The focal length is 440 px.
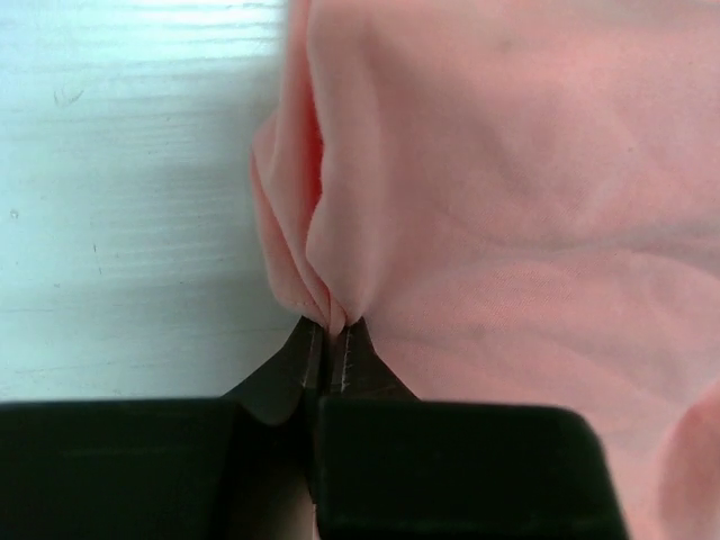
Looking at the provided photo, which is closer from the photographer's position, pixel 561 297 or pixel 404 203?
pixel 404 203

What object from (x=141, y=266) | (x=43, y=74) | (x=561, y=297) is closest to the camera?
(x=43, y=74)

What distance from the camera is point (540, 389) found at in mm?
169

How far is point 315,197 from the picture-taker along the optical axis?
0.419 feet

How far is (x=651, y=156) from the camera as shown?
0.450ft

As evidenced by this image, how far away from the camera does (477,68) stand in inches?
4.61

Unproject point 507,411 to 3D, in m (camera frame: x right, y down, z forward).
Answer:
(0.012, 0.010, 0.033)

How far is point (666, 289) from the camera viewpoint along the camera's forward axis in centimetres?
16.1

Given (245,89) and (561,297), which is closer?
(245,89)

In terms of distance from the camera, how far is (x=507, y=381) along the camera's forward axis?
6.49 inches

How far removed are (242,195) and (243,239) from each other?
0.014 m

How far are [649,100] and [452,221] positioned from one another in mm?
68

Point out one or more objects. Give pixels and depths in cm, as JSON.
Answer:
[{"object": "pink cloth", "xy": [326, 259], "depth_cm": 13.2}]

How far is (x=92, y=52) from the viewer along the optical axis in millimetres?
109

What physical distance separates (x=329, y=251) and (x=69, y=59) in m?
0.082

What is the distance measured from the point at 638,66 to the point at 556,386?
0.112 meters

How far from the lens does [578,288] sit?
0.154 meters

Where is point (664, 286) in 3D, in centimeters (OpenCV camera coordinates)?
(11.5, 0.4, 16.0)
